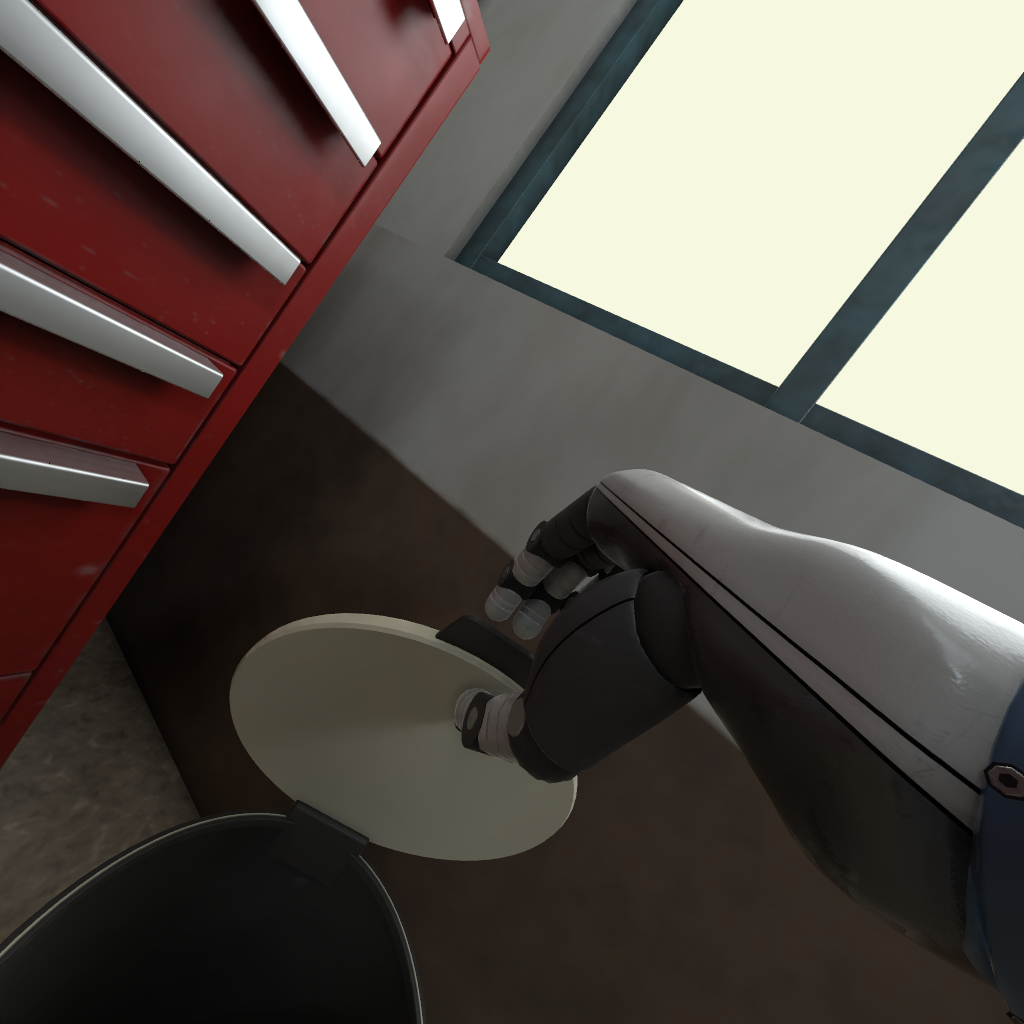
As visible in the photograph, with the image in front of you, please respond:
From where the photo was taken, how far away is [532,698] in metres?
0.120

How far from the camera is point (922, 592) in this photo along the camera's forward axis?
0.063 m

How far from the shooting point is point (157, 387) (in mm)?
289

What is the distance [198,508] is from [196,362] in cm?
53.6

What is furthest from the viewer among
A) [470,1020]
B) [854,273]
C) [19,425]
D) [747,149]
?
[747,149]

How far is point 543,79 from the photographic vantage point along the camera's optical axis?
0.585 metres

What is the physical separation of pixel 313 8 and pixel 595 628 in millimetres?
414

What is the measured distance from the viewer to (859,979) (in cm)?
29.4

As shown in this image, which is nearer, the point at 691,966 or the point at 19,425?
the point at 19,425

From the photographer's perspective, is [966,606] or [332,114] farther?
[332,114]

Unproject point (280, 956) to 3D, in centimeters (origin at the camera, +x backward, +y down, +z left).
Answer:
(-30.7, 37.4, 19.5)

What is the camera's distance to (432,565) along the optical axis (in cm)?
49.0

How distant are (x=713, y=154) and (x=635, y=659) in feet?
2.499

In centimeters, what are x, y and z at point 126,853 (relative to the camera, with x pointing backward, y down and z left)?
(-22.4, 21.0, 23.7)

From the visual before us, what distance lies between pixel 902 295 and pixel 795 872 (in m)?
0.614

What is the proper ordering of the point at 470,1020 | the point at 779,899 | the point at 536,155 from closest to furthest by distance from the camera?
the point at 779,899 → the point at 470,1020 → the point at 536,155

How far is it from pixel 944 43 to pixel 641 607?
0.880 m

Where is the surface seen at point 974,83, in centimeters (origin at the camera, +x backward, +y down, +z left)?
(-44.1, -51.9, -56.0)

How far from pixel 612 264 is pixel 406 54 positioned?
36.0 centimetres

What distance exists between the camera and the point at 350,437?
0.580 m

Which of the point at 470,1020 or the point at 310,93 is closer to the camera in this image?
the point at 310,93

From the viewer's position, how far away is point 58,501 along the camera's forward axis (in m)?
0.284

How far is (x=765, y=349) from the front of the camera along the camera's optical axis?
0.463 m
